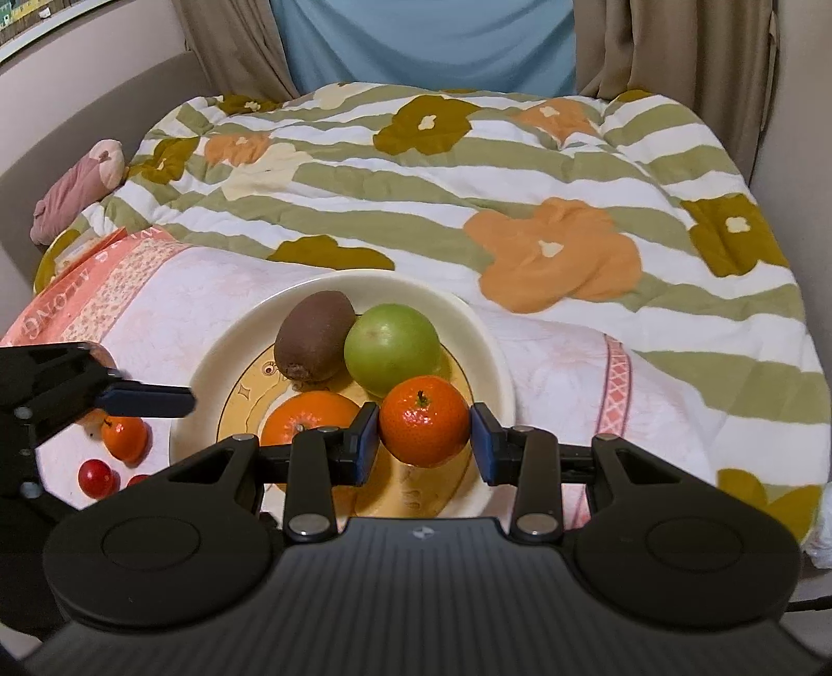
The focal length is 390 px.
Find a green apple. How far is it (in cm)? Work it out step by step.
Pixel: (391, 346)
Edge pixels: (346, 365), (433, 327)
Apparent size = √((433 − 346)² + (365 − 327)²) = 95 px
Actual size ≈ 5.1 cm
Distance = focal length × actual size ÷ apparent size = 390 × 5.1 ÷ 95 = 20.9 cm
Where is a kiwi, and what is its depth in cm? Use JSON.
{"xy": [313, 332], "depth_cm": 21.8}
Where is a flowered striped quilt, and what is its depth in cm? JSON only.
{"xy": [613, 219], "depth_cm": 54.7}
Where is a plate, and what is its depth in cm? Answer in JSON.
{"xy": [238, 386], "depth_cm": 23.9}
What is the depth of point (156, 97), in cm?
103.7
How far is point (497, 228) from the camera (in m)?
0.588
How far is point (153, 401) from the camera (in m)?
0.158
